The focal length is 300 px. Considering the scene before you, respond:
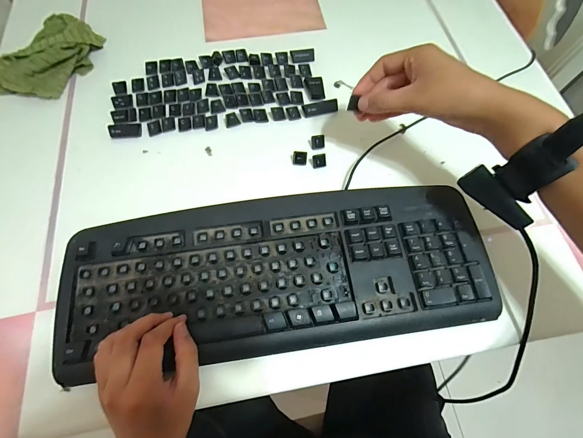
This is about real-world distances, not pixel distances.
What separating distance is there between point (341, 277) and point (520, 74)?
45.3 cm

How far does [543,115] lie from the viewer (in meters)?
0.243

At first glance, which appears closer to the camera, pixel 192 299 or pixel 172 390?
pixel 172 390

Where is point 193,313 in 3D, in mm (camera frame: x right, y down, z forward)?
(-99, 95, 305)

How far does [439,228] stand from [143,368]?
1.044 ft

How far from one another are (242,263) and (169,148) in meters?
0.192

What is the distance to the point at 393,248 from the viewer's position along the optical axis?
327 mm

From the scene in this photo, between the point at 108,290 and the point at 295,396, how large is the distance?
41.0 cm

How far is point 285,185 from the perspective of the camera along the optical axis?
0.370 m

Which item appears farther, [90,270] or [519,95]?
[90,270]

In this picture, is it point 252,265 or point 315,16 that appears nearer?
point 252,265

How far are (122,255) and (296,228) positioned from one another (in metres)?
0.189

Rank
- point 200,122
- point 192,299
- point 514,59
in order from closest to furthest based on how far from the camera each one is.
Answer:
point 192,299 < point 200,122 < point 514,59

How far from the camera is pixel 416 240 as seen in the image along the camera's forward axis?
33.0cm

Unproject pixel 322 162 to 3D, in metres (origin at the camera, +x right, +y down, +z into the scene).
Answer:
(0.040, -0.072, 0.387)

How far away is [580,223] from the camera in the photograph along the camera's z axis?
0.252m

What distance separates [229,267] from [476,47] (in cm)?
54.8

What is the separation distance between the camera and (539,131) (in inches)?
9.54

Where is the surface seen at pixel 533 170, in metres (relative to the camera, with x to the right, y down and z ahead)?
(0.203, -0.041, 0.254)

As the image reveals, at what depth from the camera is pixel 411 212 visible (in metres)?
0.347

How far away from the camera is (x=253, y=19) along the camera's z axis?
516 mm

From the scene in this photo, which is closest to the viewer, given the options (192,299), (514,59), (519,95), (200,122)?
(519,95)

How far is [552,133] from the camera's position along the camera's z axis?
23.7 centimetres
